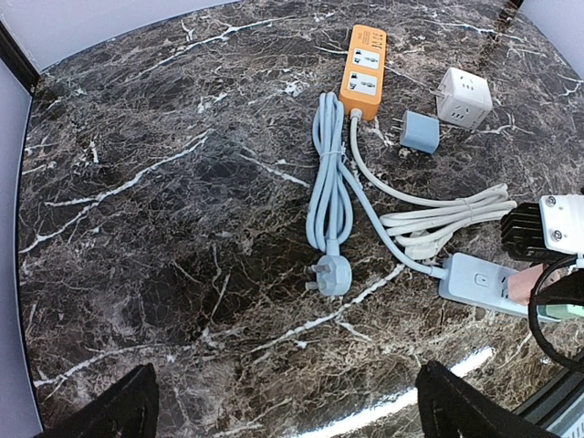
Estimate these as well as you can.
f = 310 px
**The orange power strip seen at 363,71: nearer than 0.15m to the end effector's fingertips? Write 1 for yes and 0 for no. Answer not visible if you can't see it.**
0

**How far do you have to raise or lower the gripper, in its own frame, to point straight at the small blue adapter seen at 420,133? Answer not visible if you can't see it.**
0.045m up

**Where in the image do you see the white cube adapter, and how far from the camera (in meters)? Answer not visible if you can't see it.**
464,94, 0.312m

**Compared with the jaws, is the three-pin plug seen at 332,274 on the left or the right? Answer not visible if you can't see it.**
right

